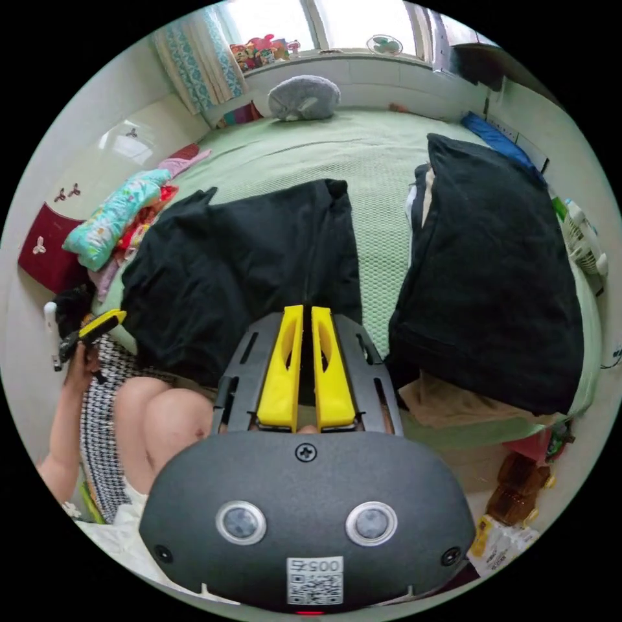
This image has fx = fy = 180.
Between point [222, 186] and point [363, 238], the object deeper in the scene is point [222, 186].
The range from the camera to point [419, 189] is 0.213 metres.
A string stretched from point [194, 420] to point [221, 308] would measure 0.178 metres.
Of the two, point [460, 227] and point [194, 420], the farther is point [194, 420].
The distance between the camera and point [221, 308] comes out to 0.250 metres.
The vector from point [269, 157] to point [222, 186] has a length of 0.172 metres.
